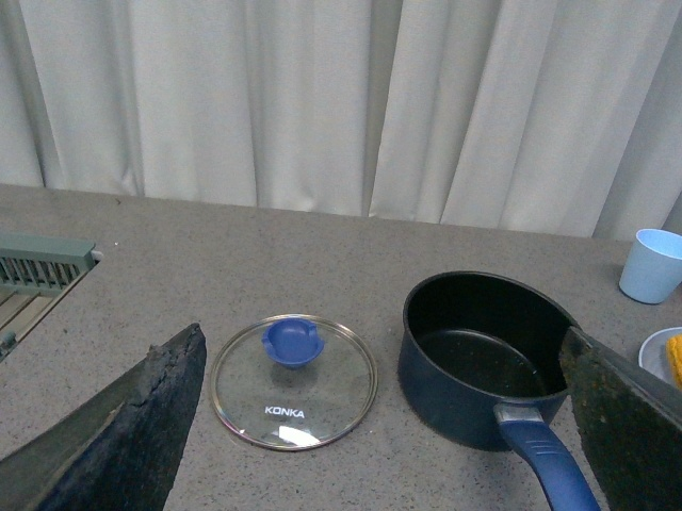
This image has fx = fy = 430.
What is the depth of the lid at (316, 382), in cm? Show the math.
Actual size ≈ 16.6 cm
Edge pixels: (211, 382), (377, 382)
Apparent size = 377 - 211 = 166 px
Depth = focal length × actual size / apparent size = 430 × 16.6 / 166 = 43.0 cm
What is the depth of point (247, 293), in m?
0.551
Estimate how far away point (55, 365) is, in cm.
43.3
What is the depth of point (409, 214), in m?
0.738
